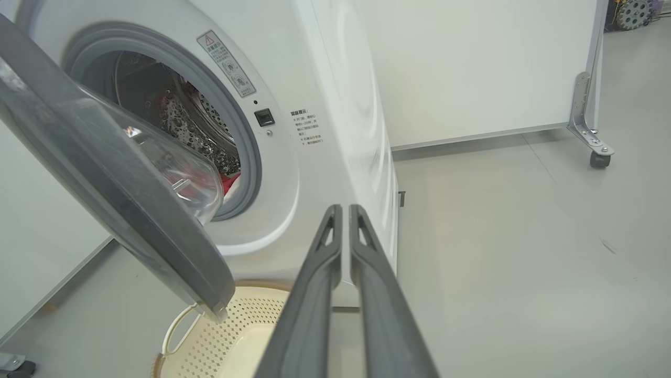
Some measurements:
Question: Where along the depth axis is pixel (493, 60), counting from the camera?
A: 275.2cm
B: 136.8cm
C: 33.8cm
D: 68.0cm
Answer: D

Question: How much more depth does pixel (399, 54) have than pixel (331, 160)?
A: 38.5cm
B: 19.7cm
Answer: A

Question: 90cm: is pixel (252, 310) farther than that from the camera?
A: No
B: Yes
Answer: A

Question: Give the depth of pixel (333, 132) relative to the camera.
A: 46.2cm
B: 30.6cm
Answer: B

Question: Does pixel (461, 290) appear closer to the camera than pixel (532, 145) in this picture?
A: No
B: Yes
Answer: B

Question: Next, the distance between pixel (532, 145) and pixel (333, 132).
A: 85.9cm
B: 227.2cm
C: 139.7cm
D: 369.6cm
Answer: A

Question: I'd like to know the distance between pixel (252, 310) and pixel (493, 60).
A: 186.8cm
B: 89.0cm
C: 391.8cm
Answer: B

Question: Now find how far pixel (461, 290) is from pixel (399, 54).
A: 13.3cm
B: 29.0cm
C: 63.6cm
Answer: C

